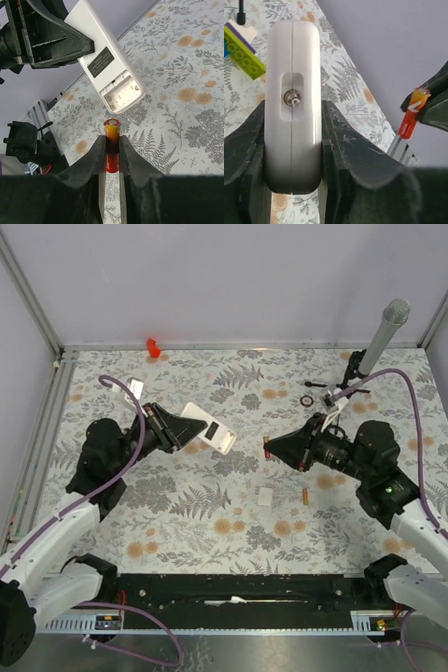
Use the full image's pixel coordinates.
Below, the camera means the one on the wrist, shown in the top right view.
How wide does the remote @ 292,85 measure? Use a full sentence.
The real width of the remote @ 292,85 is roughly 0.017 metres.

Give me the longest visible dimension of the remote @ 292,85. Use a full sentence.
The estimate for the length of the remote @ 292,85 is 0.052 metres.

When you look at this photo, can you tell me which of the two, the remote @ 292,85 or the yellow-green block @ 241,50, is positioned farther away from the camera that took it? Use a full sentence.
Of the two, the remote @ 292,85 and the yellow-green block @ 241,50, the farther is the yellow-green block.

